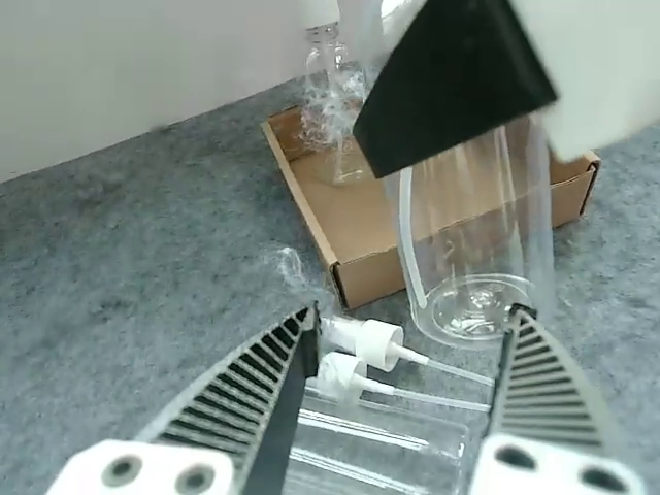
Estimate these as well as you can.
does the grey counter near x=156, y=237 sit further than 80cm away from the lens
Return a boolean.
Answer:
false
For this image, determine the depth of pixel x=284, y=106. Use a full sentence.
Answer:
The estimated depth of pixel x=284, y=106 from the camera is 41.3cm.
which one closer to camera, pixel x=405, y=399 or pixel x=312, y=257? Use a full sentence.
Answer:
Of pixel x=405, y=399 and pixel x=312, y=257, the one in front from the camera's view is pixel x=405, y=399.
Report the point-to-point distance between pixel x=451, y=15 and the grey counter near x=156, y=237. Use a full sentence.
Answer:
As the crow flies, pixel x=451, y=15 to the grey counter near x=156, y=237 is 30.2cm.
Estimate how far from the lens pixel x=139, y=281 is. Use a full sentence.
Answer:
The camera depth at pixel x=139, y=281 is 30.6cm.
